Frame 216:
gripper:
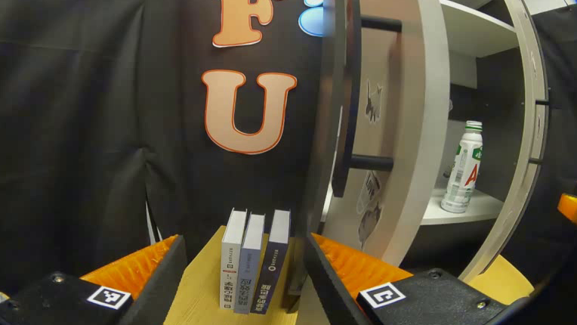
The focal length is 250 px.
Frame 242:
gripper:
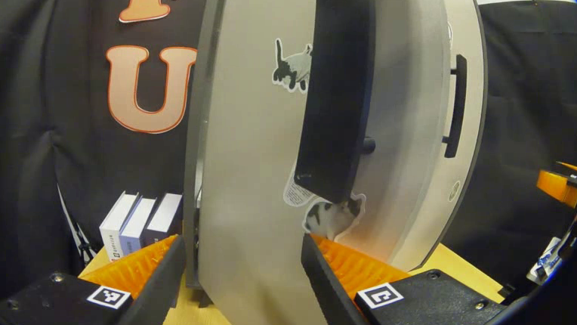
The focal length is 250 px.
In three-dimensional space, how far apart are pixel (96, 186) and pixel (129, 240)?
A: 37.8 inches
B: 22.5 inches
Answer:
B
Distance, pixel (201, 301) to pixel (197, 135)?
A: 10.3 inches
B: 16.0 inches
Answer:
B
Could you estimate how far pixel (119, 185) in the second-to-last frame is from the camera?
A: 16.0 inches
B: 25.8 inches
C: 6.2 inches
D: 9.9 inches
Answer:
B
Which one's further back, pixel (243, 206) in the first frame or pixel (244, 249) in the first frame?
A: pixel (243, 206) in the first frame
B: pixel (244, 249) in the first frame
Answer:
A
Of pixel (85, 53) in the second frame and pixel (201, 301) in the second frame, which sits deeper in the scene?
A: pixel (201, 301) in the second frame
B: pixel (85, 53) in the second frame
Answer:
B
